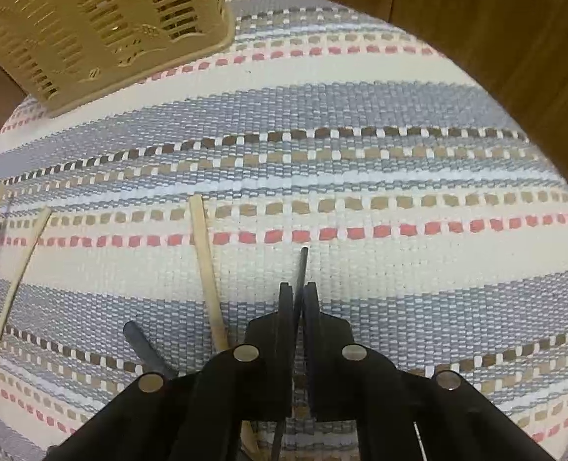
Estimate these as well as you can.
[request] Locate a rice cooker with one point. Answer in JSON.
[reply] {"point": null}
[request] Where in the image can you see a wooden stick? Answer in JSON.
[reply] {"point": [208, 265]}
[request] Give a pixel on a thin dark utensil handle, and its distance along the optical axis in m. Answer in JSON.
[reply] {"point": [302, 263], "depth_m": 0.140}
